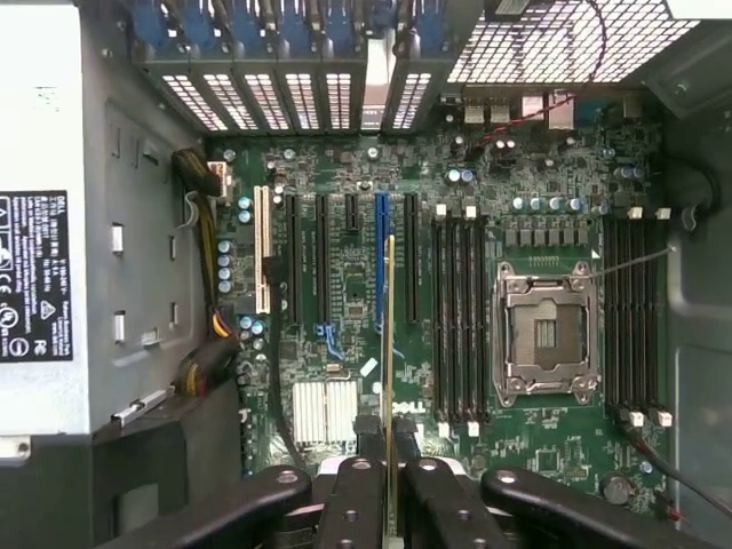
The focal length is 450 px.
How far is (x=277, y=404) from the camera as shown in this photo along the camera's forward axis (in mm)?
313

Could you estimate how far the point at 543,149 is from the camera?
0.324 m

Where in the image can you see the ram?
(391, 331)

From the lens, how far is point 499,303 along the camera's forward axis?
318 mm

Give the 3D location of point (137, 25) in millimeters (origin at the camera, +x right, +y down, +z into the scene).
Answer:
(-99, -111, 195)

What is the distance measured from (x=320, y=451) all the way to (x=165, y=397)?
0.124 metres

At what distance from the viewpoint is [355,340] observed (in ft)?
1.048

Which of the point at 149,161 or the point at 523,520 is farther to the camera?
the point at 149,161

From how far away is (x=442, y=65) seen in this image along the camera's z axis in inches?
8.47

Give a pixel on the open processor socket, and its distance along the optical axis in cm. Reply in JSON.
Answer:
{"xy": [544, 331], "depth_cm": 32.2}

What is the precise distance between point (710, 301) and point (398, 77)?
250mm

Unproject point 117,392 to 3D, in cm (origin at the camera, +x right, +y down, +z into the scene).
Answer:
(-10.6, 4.8, 19.1)

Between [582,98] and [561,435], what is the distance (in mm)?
237

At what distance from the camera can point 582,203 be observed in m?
0.323

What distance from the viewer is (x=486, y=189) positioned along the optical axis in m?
0.322

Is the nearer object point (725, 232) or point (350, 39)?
point (350, 39)

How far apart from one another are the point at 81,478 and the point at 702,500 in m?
0.369

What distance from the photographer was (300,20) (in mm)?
194

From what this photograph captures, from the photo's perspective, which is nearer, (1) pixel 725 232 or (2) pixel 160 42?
(2) pixel 160 42
